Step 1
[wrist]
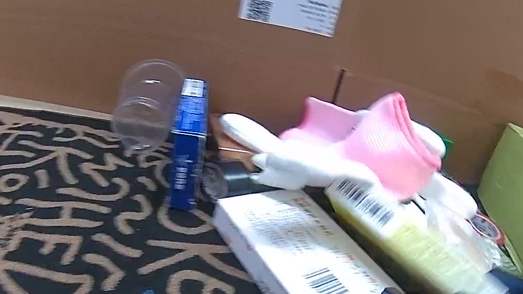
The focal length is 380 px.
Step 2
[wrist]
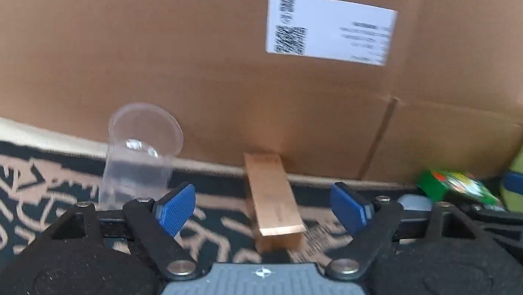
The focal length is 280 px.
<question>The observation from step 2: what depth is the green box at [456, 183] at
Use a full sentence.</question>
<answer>The camera depth at the green box at [456, 183] is 8 inches.</answer>
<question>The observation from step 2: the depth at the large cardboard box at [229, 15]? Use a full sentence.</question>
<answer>The large cardboard box at [229, 15] is at a depth of 7 inches.</answer>
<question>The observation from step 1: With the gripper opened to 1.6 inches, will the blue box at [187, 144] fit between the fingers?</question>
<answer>yes</answer>
